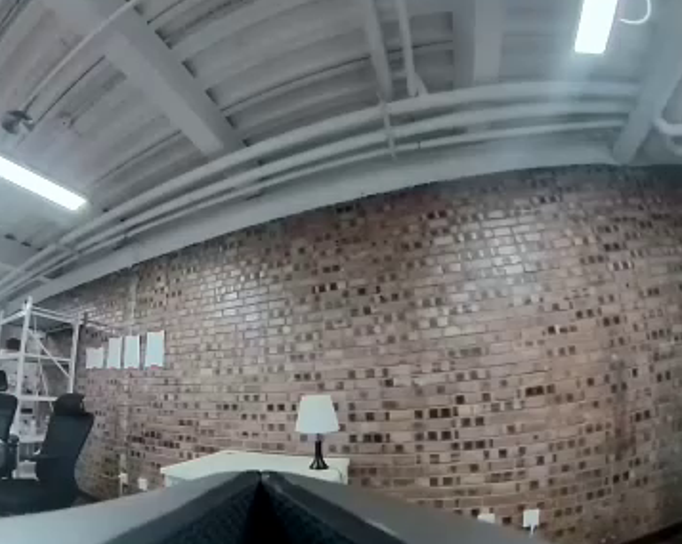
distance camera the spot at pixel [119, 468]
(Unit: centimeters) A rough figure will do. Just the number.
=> 150
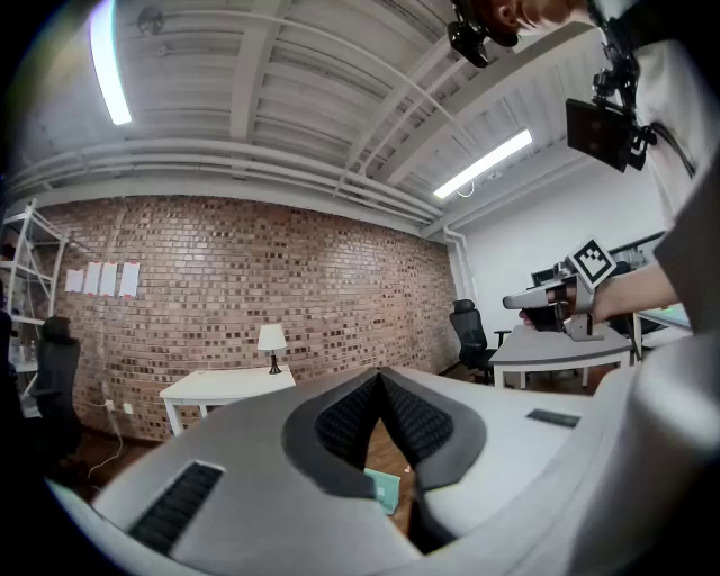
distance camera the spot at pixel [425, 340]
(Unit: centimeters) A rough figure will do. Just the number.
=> 222
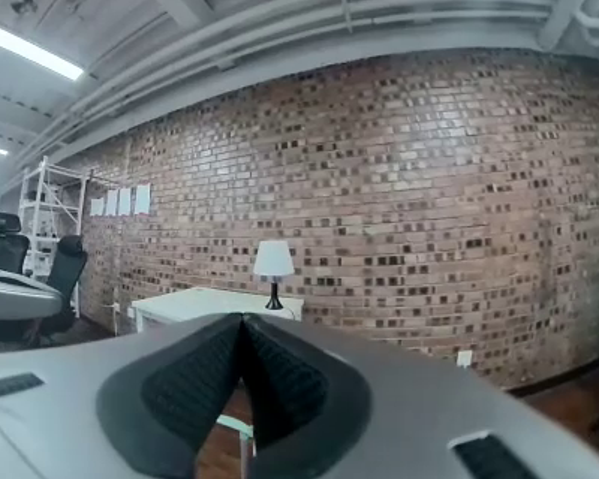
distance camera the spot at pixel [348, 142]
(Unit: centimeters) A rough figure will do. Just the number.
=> 133
